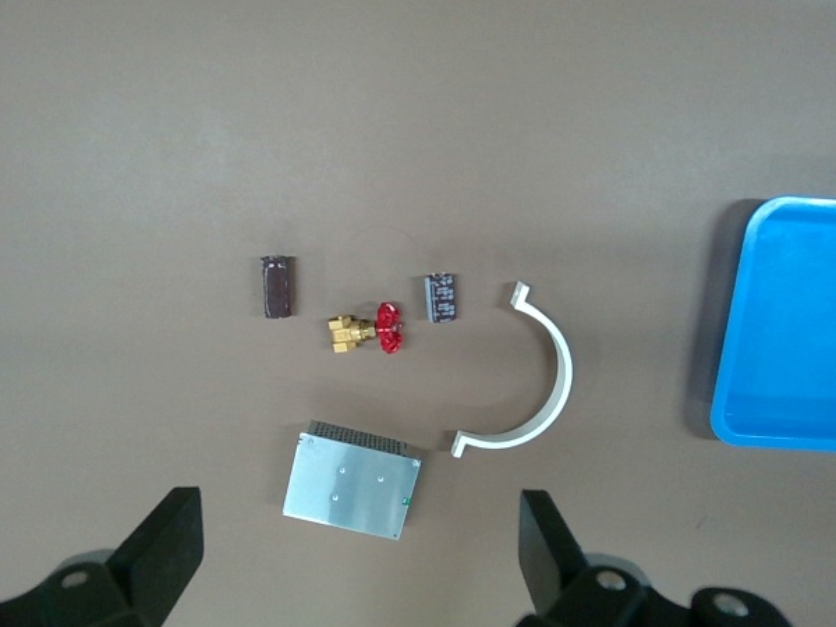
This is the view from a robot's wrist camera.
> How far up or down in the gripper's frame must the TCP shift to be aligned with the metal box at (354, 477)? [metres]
0.144 meters down
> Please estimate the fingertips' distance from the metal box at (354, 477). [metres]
~0.421 meters
